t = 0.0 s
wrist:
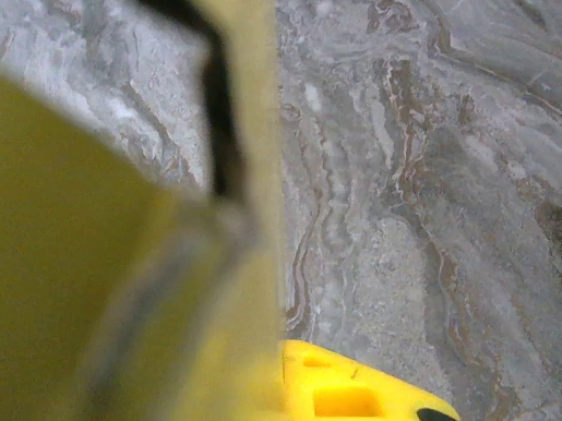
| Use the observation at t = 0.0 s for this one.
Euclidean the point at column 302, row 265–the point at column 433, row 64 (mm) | 226 |
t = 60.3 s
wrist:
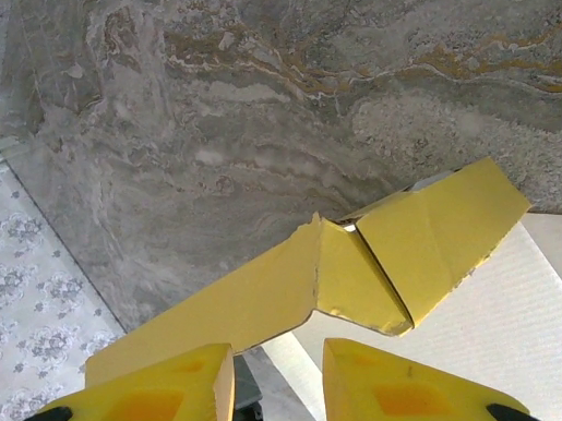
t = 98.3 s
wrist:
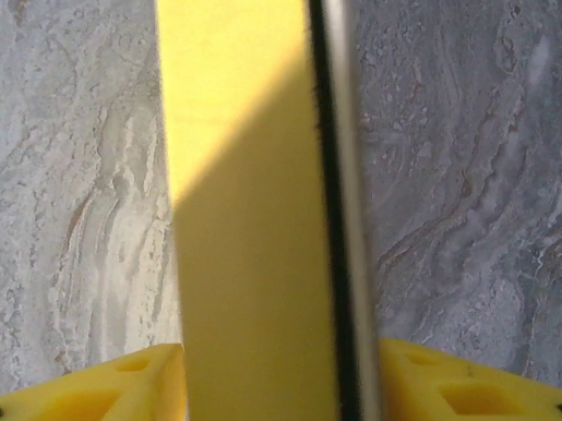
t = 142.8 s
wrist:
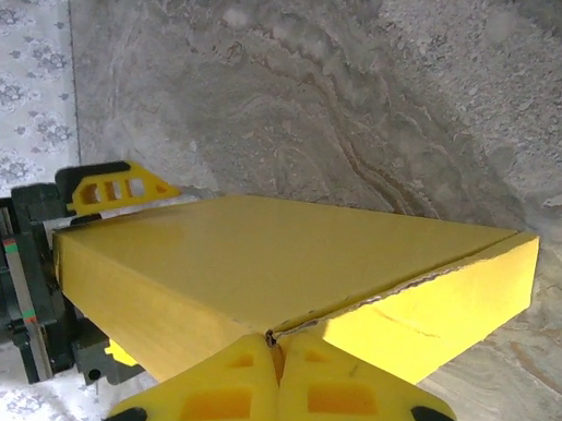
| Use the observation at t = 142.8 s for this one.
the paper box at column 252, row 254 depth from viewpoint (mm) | 152 |
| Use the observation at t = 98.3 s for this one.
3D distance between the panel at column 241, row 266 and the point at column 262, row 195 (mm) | 12 |
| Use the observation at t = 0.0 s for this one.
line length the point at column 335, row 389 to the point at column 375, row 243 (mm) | 285 |
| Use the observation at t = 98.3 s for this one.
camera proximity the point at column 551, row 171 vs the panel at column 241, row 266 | panel at column 241, row 266 |
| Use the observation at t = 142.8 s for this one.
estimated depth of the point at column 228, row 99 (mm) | 329 |
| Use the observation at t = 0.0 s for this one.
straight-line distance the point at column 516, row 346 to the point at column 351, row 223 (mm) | 149 |
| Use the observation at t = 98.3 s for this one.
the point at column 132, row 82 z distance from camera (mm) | 185 |
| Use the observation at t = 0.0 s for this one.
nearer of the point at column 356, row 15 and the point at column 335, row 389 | point at column 335, row 389 |
